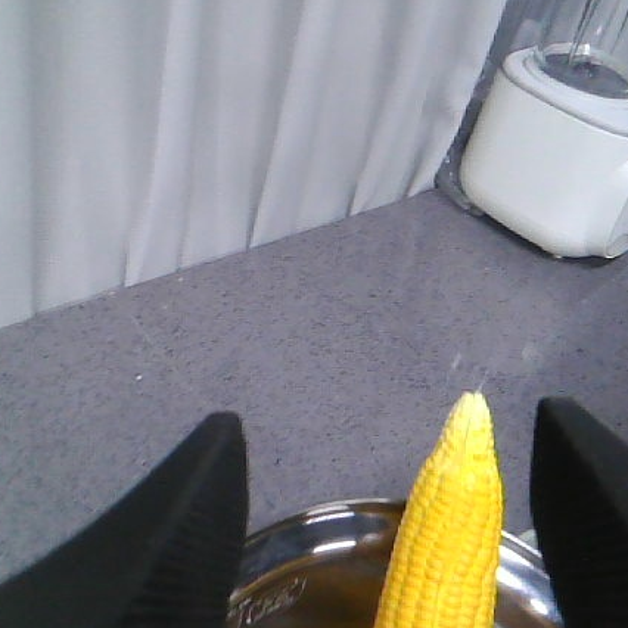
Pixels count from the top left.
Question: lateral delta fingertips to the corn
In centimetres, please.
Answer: 2.1 right

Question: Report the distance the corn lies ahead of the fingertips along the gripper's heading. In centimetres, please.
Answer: 11.0

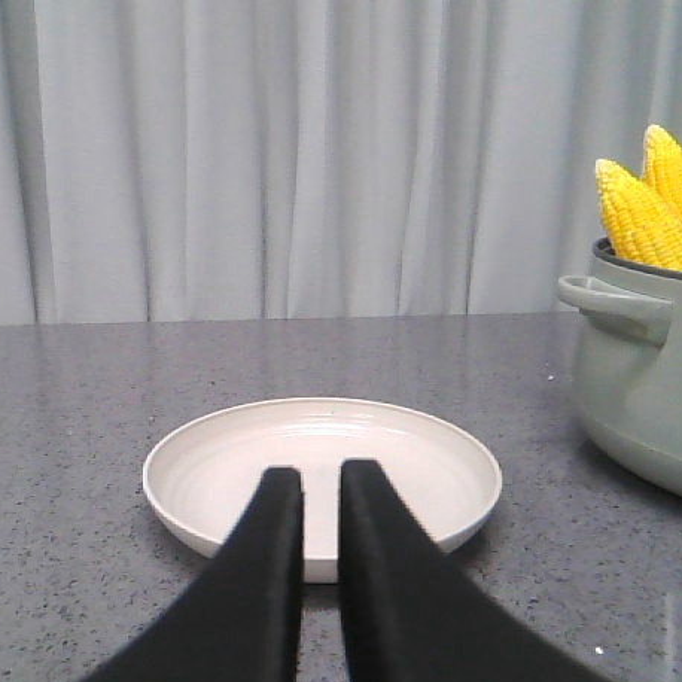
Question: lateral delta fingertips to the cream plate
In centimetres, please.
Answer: 6.3 left

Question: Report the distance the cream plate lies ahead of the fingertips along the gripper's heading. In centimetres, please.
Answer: 27.7

